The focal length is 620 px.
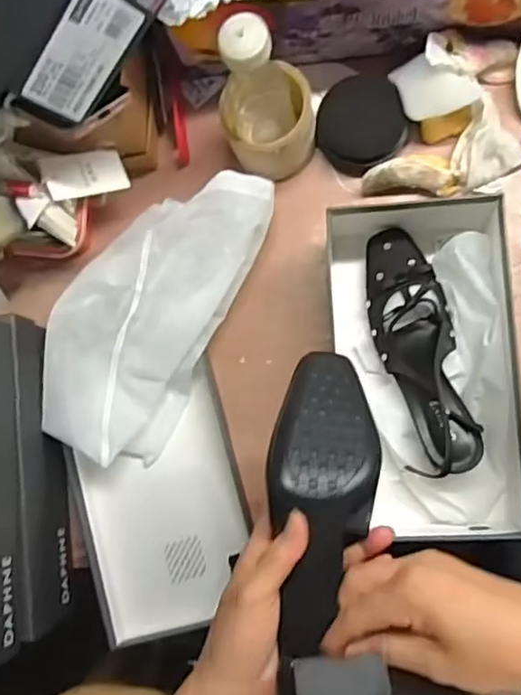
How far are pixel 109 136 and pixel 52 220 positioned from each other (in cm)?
11.1

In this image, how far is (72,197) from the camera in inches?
24.08

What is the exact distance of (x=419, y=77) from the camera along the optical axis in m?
0.596

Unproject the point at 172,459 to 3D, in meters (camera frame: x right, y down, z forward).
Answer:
(-0.091, 0.116, 0.645)

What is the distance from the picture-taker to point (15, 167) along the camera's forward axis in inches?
23.10

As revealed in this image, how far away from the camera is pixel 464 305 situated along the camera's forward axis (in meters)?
0.583

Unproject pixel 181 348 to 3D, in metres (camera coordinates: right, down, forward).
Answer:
(-0.078, 0.001, 0.615)

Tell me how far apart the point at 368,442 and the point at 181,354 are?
10.00 inches

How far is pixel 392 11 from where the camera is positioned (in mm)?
578

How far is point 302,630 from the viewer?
383mm

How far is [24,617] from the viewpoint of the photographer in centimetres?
55.0

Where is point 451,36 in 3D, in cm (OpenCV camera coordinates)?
(18.3, -29.8, 60.1)

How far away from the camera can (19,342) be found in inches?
23.58

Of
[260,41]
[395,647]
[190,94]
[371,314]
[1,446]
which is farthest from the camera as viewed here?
[190,94]

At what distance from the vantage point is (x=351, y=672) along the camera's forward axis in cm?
33.4

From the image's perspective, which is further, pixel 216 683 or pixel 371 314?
pixel 371 314

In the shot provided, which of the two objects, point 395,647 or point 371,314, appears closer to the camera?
point 395,647

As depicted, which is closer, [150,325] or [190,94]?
[150,325]

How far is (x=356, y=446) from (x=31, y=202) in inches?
15.61

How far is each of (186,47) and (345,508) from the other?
500mm

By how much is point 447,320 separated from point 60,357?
0.372 metres

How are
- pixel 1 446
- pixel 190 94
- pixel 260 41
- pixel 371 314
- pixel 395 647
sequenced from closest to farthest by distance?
pixel 395 647
pixel 260 41
pixel 1 446
pixel 371 314
pixel 190 94

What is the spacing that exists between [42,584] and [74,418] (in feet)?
0.514
